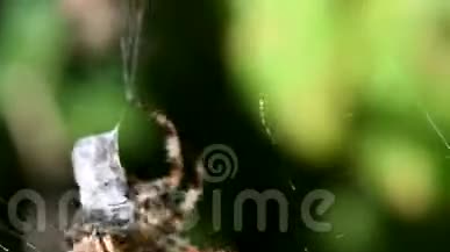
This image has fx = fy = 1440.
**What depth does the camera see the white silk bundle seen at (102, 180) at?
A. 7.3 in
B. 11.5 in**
A. 7.3 in

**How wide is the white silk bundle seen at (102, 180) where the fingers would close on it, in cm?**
0.6 cm.

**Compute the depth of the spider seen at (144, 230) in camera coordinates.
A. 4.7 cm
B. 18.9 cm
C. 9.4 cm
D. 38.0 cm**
B. 18.9 cm

